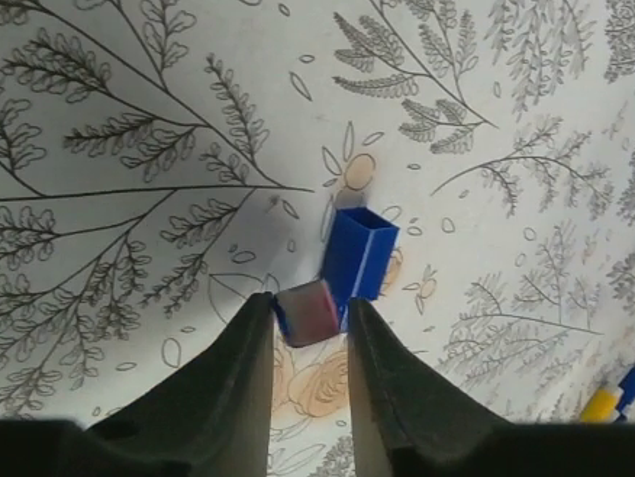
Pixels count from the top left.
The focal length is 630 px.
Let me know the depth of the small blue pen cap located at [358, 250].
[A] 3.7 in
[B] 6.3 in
[B]
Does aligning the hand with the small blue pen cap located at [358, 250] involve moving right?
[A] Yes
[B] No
[A]
